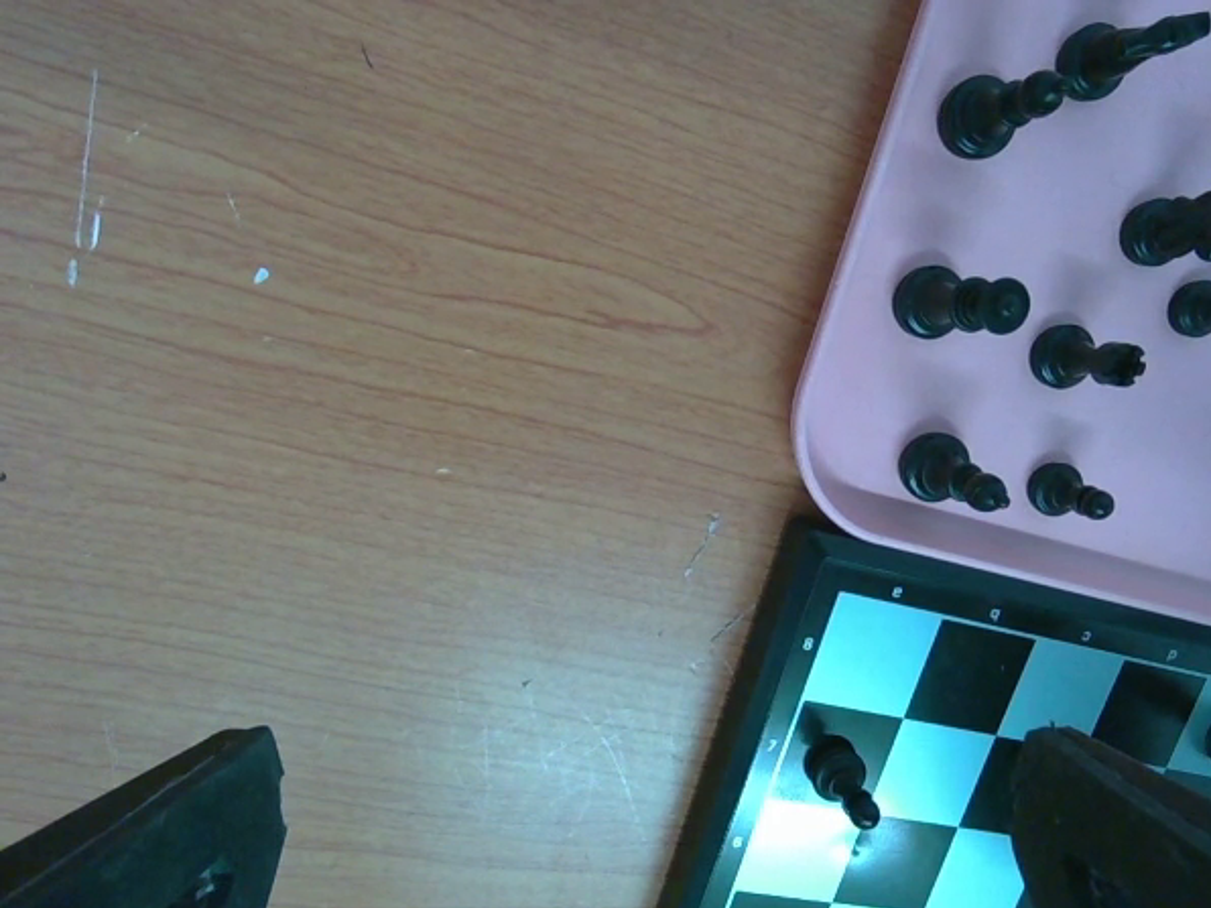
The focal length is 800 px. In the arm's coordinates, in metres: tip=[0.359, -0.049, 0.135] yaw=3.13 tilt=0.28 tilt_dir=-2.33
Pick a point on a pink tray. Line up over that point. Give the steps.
Pink tray: at (1193, 447)
Where the gripper would land: (562, 517)
Offset right in the picture ≈ 0.190 m
Offset up in the picture ≈ 0.012 m
Picture right, in the arm's axes = (cos(yaw), sin(yaw)) = (cos(3.13), sin(3.13)) = (-1.000, 0.012)
Picture up, in the arm's axes = (-sin(yaw), cos(yaw)) = (-0.012, -1.000)
Move = offset right × picture right + offset up × picture up = 0.190 × (-1.000, 0.012) + 0.012 × (-0.012, -1.000) = (-0.190, -0.010) m
Goal = tip + move = (0.359, -0.049) + (-0.190, -0.010) = (0.169, -0.059) m
Distance to move = √((-0.190)² + (-0.010)²) = 0.190 m
Lined up to begin with (within 0.02 m)? 0.190 ≥ 0.02, so no
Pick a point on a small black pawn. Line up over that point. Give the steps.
Small black pawn: at (1203, 305)
Where the gripper would land: (562, 517)
Offset right in the picture ≈ 0.178 m
Offset up in the picture ≈ 0.054 m
Picture right, in the arm's axes = (cos(yaw), sin(yaw)) = (cos(3.13), sin(3.13)) = (-1.000, 0.012)
Picture up, in the arm's axes = (-sin(yaw), cos(yaw)) = (-0.012, -1.000)
Move = offset right × picture right + offset up × picture up = 0.178 × (-1.000, 0.012) + 0.054 × (-0.012, -1.000) = (-0.179, -0.052) m
Goal = tip + move = (0.359, -0.049) + (-0.179, -0.052) = (0.180, -0.101) m
Distance to move = √((-0.179)² + (-0.052)²) = 0.186 m
Lined up to begin with (within 0.02 m)? 0.186 ≥ 0.02, so no
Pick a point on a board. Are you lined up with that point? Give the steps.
Board: at (919, 659)
Where the gripper would land: (562, 517)
Offset right in the picture ≈ 0.098 m
Offset up in the picture ≈ -0.043 m
Picture right, in the arm's axes = (cos(yaw), sin(yaw)) = (cos(3.13), sin(3.13)) = (-1.000, 0.012)
Picture up, in the arm's axes = (-sin(yaw), cos(yaw)) = (-0.012, -1.000)
Move = offset right × picture right + offset up × picture up = 0.098 × (-1.000, 0.012) + (-0.043) × (-0.012, -1.000) = (-0.097, 0.044) m
Goal = tip + move = (0.359, -0.049) + (-0.097, 0.044) = (0.262, -0.005) m
Distance to move = √((-0.097)² + 0.044²) = 0.107 m
Lined up (within 0.02 m)? 0.107 ≥ 0.02, so no
